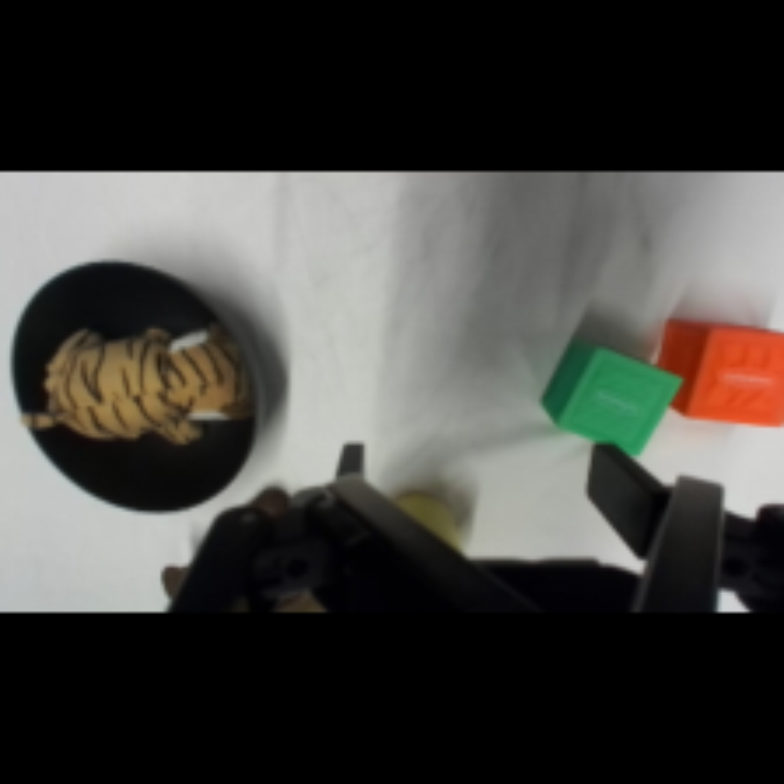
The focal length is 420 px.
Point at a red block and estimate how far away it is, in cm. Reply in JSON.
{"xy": [726, 372], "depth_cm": 25.6}
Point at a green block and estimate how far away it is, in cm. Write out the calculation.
Pixel: (607, 397)
Opposite edges: (591, 440), (625, 356)
Apparent span = sqrt((625 - 591)**2 + (440 - 356)**2) = 91 px
Physical span ~ 5.6 cm
Depth = focal length * physical span / apparent span = 420 * 5.6 / 91 = 25.8 cm
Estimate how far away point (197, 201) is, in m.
0.313
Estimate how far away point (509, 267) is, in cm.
29.9
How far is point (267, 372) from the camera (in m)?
0.338
